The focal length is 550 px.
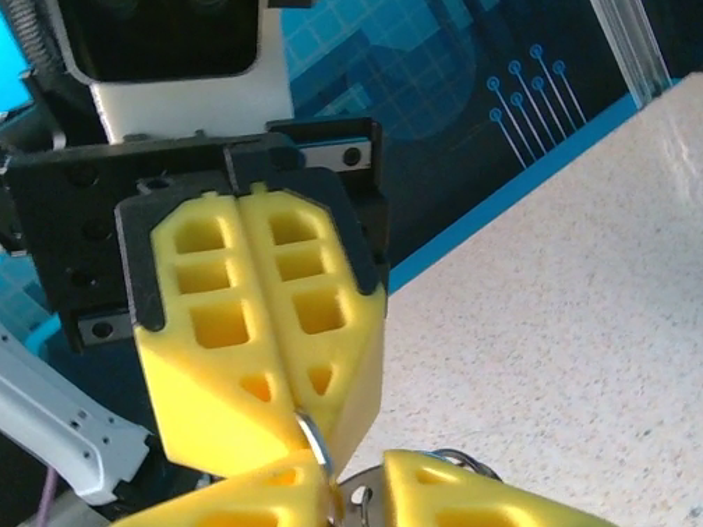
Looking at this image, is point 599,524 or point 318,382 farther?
point 318,382

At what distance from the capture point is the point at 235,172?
0.13 meters

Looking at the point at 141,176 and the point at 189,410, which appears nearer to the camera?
the point at 189,410

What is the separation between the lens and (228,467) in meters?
0.10

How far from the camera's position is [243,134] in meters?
0.15

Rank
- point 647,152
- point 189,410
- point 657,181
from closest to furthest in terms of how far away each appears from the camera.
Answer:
1. point 189,410
2. point 657,181
3. point 647,152

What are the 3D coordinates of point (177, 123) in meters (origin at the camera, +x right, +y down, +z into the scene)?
(-0.046, -0.037, 0.143)

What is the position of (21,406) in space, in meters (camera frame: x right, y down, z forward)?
(-0.258, 0.112, 0.420)

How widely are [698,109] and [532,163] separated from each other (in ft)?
0.73

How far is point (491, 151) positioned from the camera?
799 mm

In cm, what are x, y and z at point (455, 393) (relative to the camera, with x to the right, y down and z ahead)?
(10.1, 12.7, 52.8)

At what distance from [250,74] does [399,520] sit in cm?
11.1

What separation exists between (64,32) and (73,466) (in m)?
0.42

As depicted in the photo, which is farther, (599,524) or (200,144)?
(200,144)

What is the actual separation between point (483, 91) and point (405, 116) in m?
0.12

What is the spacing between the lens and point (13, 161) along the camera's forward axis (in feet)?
0.42

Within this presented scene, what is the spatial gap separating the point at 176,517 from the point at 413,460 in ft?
0.12

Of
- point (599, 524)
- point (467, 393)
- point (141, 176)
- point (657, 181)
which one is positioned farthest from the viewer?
point (657, 181)

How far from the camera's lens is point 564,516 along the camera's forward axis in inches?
2.62

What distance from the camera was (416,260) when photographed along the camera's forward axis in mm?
804

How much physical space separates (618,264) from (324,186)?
0.48 m

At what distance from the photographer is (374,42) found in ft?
2.35

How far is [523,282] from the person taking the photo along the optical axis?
60.0 centimetres
